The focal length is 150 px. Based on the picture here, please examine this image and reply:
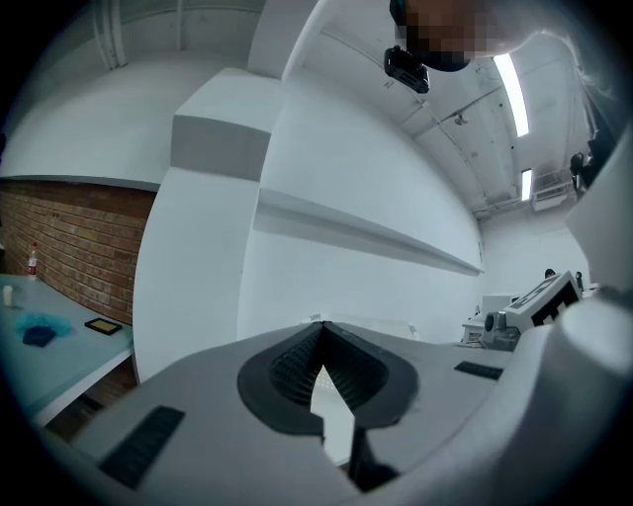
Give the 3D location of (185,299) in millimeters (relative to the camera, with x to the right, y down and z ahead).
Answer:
(-443, 163, 384)

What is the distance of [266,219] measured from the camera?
2.430 feet

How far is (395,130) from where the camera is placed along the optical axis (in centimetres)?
135.2

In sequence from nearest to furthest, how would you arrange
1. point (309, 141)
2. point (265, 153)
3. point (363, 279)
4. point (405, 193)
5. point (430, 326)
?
point (265, 153), point (309, 141), point (363, 279), point (405, 193), point (430, 326)

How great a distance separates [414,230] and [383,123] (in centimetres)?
125.3

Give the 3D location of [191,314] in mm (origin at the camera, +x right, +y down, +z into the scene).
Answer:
(-423, 212, 384)

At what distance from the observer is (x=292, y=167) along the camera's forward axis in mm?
672

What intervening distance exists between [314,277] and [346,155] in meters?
0.787

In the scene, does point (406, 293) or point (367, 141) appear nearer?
point (367, 141)

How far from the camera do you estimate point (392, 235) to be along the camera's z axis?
105.1 cm

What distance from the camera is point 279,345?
0.075 metres

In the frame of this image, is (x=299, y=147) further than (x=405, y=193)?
No

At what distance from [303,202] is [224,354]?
70.4 centimetres

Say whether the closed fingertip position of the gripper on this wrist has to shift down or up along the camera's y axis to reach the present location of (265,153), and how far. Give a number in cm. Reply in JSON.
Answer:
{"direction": "up", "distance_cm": 42.7}

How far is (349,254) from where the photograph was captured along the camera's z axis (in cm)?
94.1

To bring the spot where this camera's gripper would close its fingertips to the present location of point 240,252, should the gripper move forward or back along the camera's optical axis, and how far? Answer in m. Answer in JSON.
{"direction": "forward", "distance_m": 0.383}

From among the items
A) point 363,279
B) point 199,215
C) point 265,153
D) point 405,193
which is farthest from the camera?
point 405,193

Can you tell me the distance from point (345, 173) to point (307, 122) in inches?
16.82

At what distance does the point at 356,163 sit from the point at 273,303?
0.978 m

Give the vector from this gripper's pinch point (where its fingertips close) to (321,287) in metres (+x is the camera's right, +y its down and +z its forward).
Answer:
(0.006, 0.149, 0.712)

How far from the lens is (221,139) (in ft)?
1.366

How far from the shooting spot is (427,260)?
1.410 meters

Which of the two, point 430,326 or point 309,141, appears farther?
point 430,326

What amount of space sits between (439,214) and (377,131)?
1.135m

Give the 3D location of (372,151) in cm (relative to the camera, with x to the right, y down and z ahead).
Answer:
(41.4, -78.0, 101.1)

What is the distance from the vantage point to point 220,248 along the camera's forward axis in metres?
0.464

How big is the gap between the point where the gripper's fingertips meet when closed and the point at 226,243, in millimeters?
502
